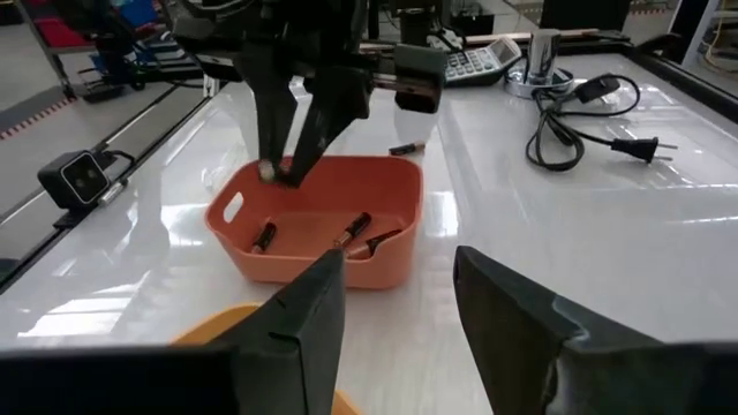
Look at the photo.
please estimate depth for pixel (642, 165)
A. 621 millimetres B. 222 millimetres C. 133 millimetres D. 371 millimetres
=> D.
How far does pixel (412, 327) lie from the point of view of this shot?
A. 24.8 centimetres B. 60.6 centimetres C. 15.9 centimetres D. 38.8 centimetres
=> A.
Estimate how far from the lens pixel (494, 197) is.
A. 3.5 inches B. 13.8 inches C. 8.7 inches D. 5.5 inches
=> B.
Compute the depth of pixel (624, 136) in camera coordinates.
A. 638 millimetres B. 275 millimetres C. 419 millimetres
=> C.
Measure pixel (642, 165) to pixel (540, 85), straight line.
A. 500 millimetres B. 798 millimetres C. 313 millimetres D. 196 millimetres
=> D.
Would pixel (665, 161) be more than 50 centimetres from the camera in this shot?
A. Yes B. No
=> B.
